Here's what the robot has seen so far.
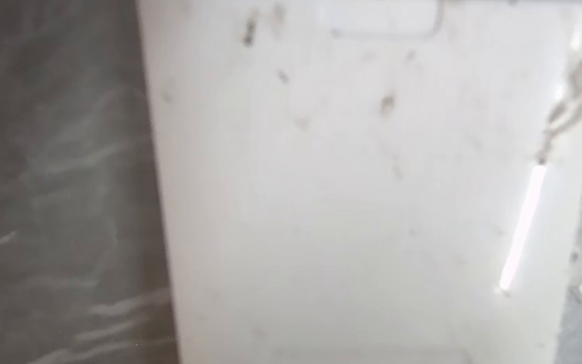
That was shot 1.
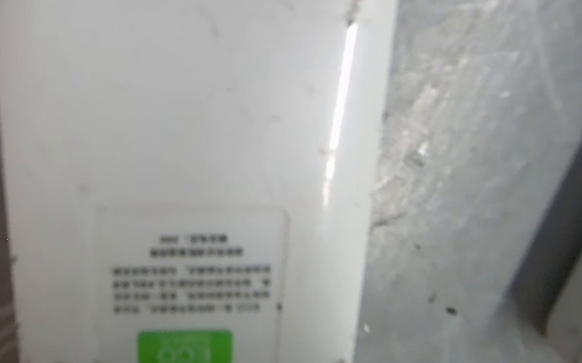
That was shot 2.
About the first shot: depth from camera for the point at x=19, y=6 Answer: Approx. 7.8 cm
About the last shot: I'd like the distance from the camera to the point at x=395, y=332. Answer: Approx. 10.4 cm
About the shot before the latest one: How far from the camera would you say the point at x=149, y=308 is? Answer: Approx. 8.5 cm
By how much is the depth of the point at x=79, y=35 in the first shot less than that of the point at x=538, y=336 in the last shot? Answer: 3.4 cm
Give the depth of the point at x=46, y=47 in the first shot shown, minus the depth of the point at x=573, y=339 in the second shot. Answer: -2.4 cm
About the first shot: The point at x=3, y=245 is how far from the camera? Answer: Approx. 8.6 cm
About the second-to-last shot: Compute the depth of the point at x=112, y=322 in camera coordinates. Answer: Approx. 8.6 cm
